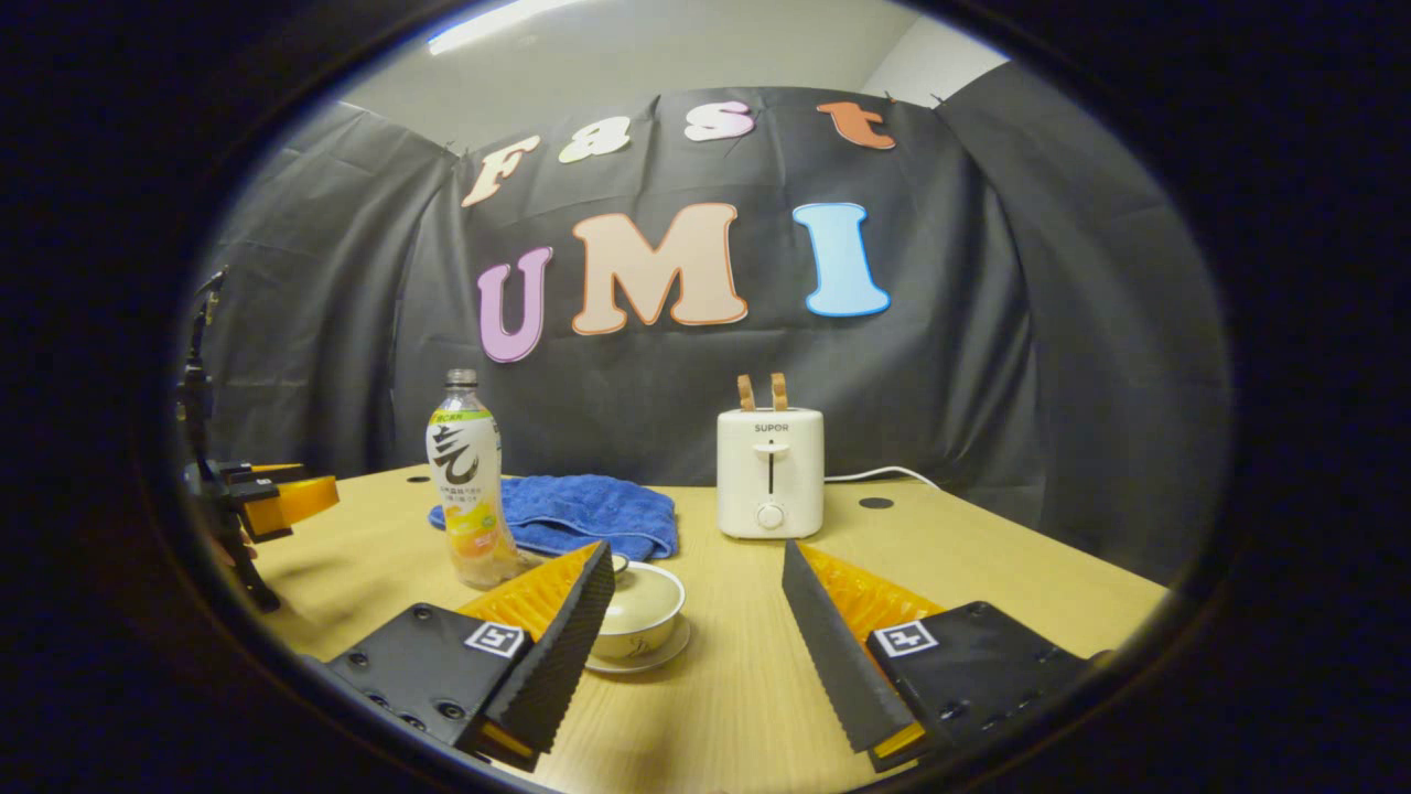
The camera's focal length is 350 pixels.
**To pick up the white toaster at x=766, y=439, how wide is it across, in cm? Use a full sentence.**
The physical width of the white toaster at x=766, y=439 comes out to 13.3 cm.

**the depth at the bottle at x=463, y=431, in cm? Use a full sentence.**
The range from the camera to the bottle at x=463, y=431 is 24.5 cm.

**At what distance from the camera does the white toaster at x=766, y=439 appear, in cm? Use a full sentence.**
The white toaster at x=766, y=439 appears at a camera distance of 42.2 cm.

